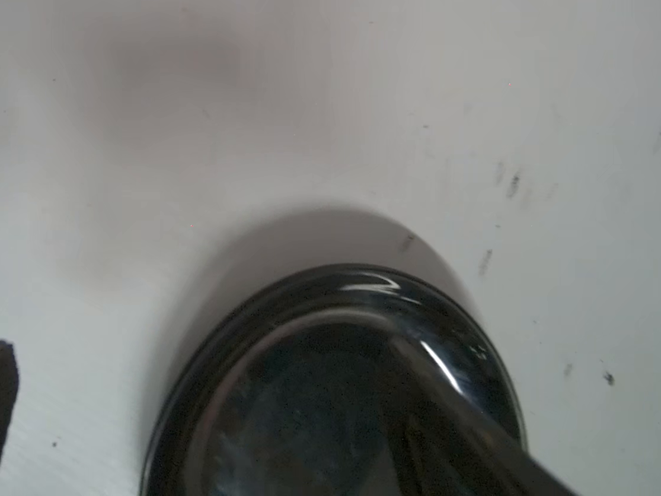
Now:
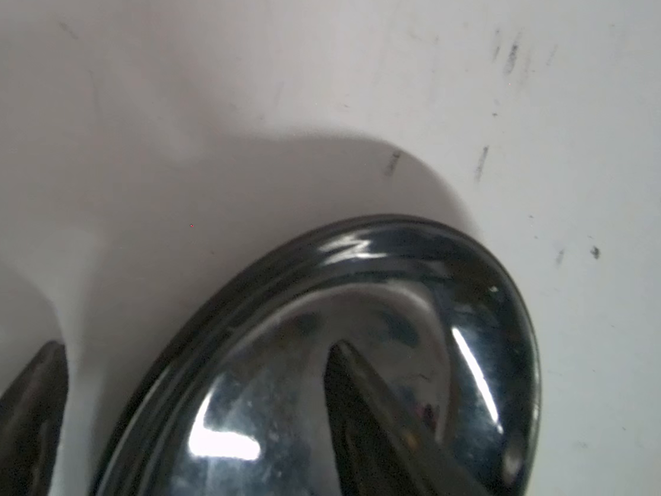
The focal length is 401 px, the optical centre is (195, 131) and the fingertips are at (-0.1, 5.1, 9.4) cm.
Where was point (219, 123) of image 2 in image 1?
[278, 186]
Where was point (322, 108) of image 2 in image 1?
[355, 190]
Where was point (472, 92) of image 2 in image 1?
[477, 205]
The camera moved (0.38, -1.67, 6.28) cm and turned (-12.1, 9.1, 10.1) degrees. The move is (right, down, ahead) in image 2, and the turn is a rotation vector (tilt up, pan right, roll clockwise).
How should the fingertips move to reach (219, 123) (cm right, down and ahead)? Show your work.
Match in image 1: (278, 186)
Lens distortion: small, but non-square pixels can throw off triangulation
Estimated depth ≈ 10.3 cm
Right of the camera = (x - centre x) · depth / focal length = (219 - 195) · 10.3 / 401 = 0.6 cm
Down from the camera = (y - centre y) · depth / focal length = (123 - 131) · 10.3 / 401 = -0.2 cm
From the fingertips = (right, down, depth) - fingertips = (0.6, -0.2, 10.3) - (-0.1, 5.1, 9.4) = (0.7, -5.3, 0.9) cm
Between the fingers? no
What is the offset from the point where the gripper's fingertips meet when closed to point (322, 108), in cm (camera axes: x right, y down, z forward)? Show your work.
Match in image 1: (355, 190)
Lens distortion: small
Corrected for the turn = (355, 190) rotated by (12.1, -9.1, -10.1) degrees = (285, 82)
Shift in x = 285 - 322 = -37 px
Pixels from centre = 285 - 195 = 90 px
Depth = (focal length · move right - pixels from centre · move ahead) / shift = (401 · 0.38 - 90 · 6.28) / (-37) = (152.38 - 565.2) / (-37) = -412.82 / (-37) = 11.2 cm
Right of the camera = (x - centre x) · depth / focal length = (322 - 195) · 11.2 / 401 = 3.5 cm
Down from the camera = (y - centre y) · depth / focal length = (108 - 131) · 11.2 / 401 = -0.6 cm
From the fingertips = (right, down, depth) - fingertips = (3.5, -0.6, 11.2) - (-0.1, 5.1, 9.4) = (3.6, -5.7, 1.8) cm
Between the fingers? no
